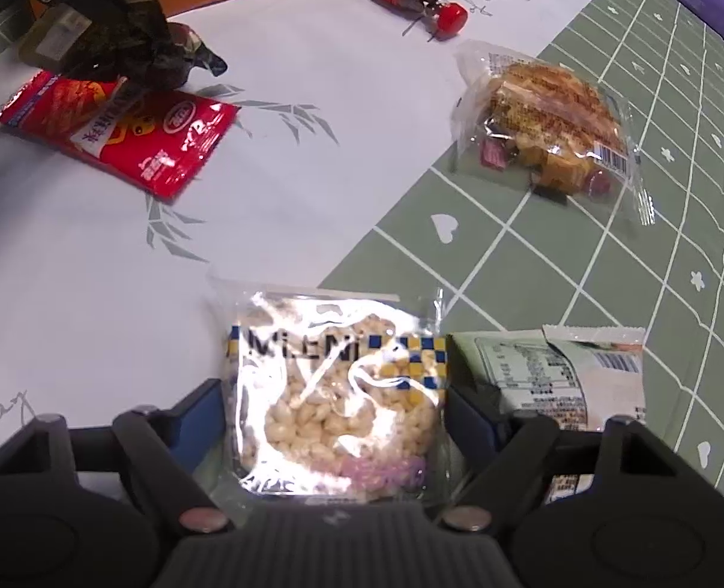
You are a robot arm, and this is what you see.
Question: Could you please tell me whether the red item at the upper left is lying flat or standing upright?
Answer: The red item is lying flat on the table.

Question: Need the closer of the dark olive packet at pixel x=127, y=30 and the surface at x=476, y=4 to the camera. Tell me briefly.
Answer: The dark olive packet at pixel x=127, y=30 is closer to the camera.

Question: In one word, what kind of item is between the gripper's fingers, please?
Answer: Packet

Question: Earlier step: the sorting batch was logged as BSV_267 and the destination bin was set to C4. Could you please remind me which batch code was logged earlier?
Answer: Batch BSV_267

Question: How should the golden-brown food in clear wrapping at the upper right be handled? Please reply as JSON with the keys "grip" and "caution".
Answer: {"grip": "gentle", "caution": "avoid crushing the food or tearing the wrapping"}

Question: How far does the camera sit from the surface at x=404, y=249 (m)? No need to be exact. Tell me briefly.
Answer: The depth is 0.20 m.

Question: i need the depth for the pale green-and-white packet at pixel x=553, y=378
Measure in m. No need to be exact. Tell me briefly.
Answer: The camera is 0.16 m from the pale green-and-white packet at pixel x=553, y=378.

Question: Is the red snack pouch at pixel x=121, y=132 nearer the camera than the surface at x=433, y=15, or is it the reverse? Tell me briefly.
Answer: The red snack pouch at pixel x=121, y=132, by the look of it.

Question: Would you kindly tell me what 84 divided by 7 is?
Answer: 84 divided by 7 is 12.

